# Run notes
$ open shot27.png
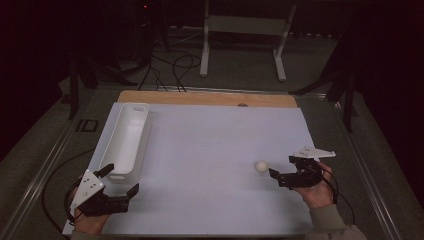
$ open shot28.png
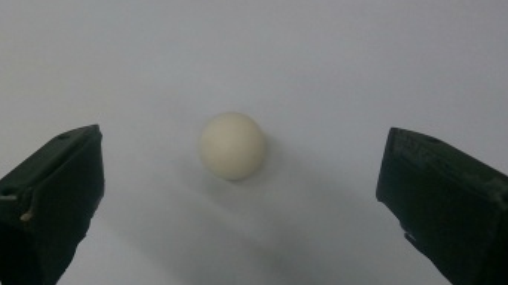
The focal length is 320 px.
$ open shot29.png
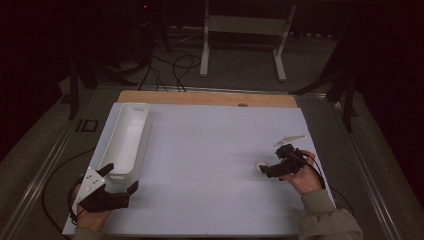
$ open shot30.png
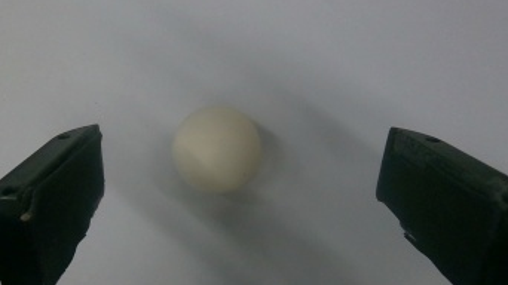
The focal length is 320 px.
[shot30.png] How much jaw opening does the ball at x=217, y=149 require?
1.6 in
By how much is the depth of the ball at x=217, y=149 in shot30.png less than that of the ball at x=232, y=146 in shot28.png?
1.8 in
